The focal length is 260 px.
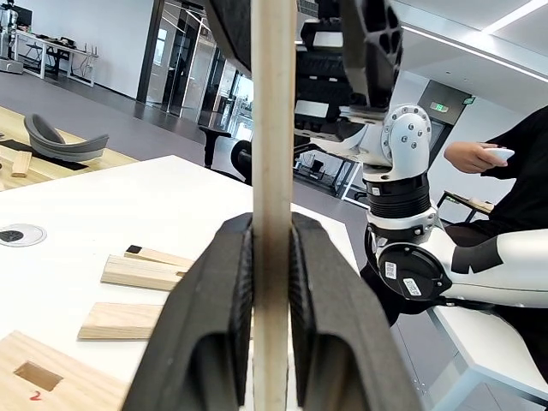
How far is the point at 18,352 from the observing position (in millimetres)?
224

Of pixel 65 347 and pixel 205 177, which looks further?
pixel 205 177

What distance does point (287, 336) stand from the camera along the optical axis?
9.1 cm

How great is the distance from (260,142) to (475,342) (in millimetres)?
753

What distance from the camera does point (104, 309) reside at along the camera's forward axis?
12.39 inches

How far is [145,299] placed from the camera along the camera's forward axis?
1.171 feet

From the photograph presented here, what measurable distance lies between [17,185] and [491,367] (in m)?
1.00

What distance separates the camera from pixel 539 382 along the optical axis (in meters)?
0.52

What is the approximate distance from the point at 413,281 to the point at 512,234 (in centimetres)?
12.6

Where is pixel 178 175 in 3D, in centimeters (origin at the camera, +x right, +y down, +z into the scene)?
(-30.9, -12.1, 85.6)

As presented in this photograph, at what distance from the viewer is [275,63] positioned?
0.07m

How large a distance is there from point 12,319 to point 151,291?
0.14 meters

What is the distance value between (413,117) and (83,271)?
0.46m

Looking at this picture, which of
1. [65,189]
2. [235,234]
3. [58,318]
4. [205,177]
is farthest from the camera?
[205,177]

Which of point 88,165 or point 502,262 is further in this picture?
point 88,165

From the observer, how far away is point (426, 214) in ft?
1.01

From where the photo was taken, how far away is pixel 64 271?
351 mm

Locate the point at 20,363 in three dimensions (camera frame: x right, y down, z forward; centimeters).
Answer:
(-21.4, 13.0, 21.6)

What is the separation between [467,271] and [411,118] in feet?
0.63

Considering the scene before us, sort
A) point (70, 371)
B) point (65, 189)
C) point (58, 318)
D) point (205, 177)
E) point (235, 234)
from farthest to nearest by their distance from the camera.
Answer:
point (205, 177) → point (65, 189) → point (58, 318) → point (70, 371) → point (235, 234)

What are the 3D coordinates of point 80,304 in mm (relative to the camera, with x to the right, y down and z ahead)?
(-232, 113, 315)

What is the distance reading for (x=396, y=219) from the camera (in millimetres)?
315

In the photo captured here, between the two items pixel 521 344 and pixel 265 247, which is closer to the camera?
pixel 265 247
